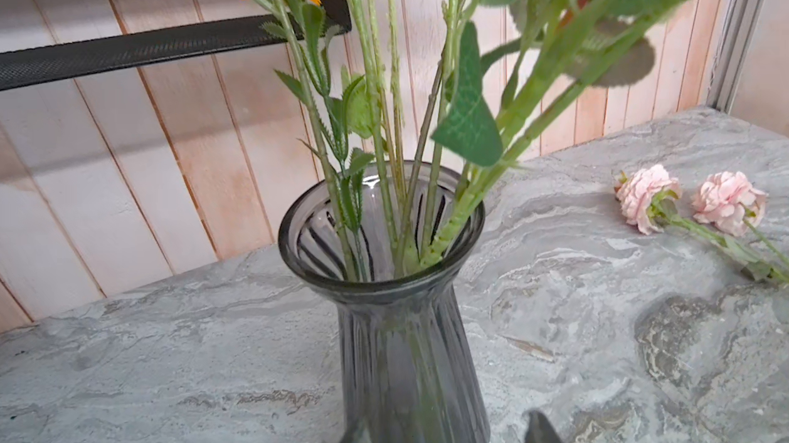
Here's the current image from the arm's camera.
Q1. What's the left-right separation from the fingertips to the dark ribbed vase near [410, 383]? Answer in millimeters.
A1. 19 mm left.

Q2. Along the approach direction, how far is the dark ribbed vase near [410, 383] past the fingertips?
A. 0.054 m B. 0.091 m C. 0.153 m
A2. B

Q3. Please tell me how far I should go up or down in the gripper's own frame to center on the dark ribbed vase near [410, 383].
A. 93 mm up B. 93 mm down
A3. B

